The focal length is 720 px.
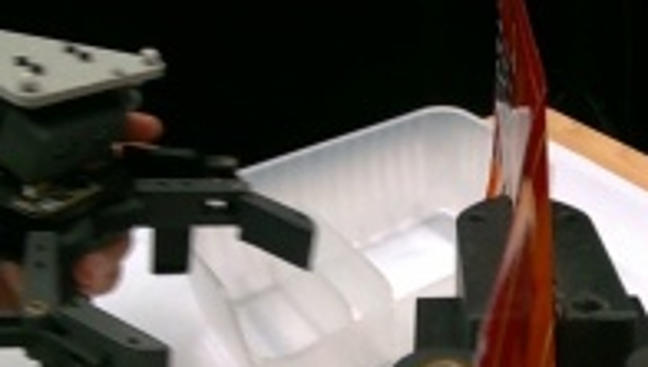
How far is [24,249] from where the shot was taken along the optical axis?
29.3 cm

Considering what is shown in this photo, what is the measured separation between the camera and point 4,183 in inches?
11.96

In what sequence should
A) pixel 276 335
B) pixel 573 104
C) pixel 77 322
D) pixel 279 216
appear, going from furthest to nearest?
pixel 573 104
pixel 276 335
pixel 279 216
pixel 77 322

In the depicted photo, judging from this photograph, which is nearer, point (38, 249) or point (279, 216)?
point (38, 249)

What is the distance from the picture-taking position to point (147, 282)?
1.845 feet

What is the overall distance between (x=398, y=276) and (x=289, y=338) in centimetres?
9.2

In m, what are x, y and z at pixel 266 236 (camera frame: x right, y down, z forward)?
(-0.024, 0.024, 0.336)

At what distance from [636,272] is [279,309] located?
256 mm

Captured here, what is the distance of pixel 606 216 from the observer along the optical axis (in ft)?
1.825

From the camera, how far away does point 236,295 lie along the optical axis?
527mm

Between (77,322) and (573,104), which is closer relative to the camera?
(77,322)

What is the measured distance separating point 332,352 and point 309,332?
0.259 feet

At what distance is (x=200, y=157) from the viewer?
13.94 inches

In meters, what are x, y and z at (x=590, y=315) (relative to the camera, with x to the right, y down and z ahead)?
(0.028, 0.014, 0.073)

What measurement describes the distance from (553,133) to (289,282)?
0.335 m

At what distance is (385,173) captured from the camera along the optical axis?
54.6cm

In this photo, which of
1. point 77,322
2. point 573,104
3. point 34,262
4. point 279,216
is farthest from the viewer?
point 573,104

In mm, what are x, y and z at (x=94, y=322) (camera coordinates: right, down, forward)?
(-73, 46, 252)

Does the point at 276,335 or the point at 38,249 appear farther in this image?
the point at 276,335

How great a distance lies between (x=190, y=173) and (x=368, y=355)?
0.161 m

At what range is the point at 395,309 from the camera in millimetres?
420

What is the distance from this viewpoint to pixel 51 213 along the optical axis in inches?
11.57

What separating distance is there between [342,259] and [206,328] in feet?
0.367
